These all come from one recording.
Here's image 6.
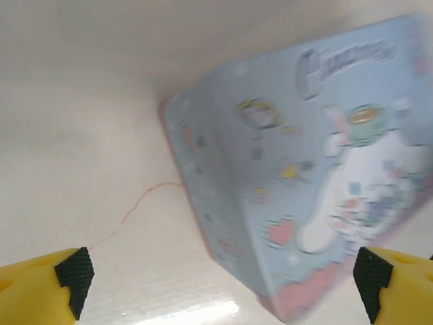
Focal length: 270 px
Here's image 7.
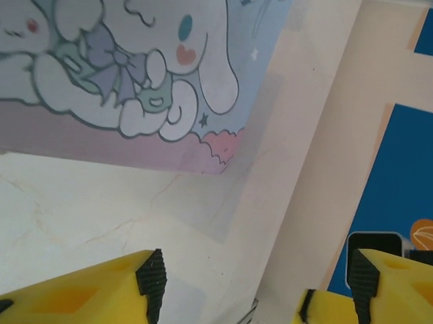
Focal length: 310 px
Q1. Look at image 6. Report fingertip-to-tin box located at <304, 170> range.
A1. 6.3 centimeters.

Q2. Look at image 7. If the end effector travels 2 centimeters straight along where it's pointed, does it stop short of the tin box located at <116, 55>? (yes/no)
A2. No.

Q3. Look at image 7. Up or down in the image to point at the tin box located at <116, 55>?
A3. Up.

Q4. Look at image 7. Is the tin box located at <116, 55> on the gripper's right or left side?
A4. Left.

